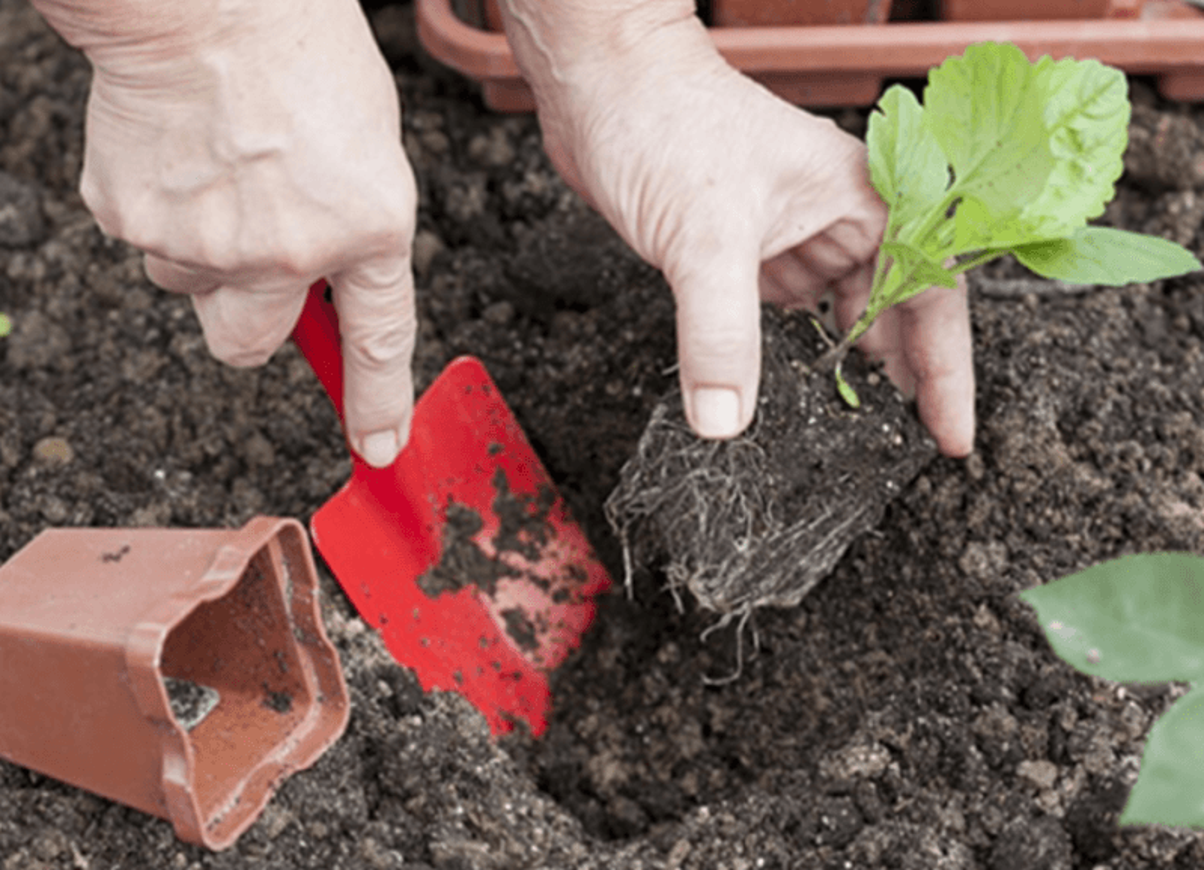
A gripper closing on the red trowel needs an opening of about 8 centimeters.
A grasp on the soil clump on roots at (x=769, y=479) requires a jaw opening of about 8 centimeters.
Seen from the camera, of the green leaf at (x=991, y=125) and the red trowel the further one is the red trowel.
